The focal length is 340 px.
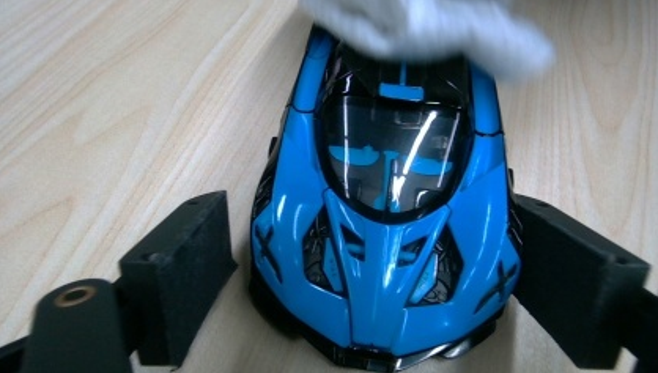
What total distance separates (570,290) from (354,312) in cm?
4.3

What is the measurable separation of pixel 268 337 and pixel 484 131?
79 millimetres

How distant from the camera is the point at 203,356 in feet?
0.297

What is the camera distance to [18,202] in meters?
0.111

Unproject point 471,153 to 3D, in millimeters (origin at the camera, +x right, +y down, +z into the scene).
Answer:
(35, -8, 83)

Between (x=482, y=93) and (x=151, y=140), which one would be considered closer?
(x=482, y=93)

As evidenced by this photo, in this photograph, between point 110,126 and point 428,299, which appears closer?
point 428,299

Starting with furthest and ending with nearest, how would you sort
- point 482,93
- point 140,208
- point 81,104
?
point 81,104, point 140,208, point 482,93

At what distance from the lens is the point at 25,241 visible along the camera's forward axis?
0.345 ft

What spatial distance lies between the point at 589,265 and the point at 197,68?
0.473ft

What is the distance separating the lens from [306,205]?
0.079m

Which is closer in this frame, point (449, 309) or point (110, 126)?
point (449, 309)

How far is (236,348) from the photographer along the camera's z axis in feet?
0.300

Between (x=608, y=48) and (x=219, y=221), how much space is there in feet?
0.588

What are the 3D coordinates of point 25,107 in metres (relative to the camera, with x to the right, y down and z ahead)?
(-0.116, -0.030, 0.131)

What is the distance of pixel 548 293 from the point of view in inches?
2.87

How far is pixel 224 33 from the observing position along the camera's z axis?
152 millimetres

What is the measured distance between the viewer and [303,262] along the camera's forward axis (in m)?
0.076

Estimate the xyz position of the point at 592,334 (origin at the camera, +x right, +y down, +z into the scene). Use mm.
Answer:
(49, 28, 63)

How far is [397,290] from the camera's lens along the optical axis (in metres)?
0.073

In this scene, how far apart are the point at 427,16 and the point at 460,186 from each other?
0.135 ft

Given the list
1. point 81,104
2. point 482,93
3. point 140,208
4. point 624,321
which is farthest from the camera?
point 81,104

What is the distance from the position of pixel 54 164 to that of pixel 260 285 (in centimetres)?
9.4
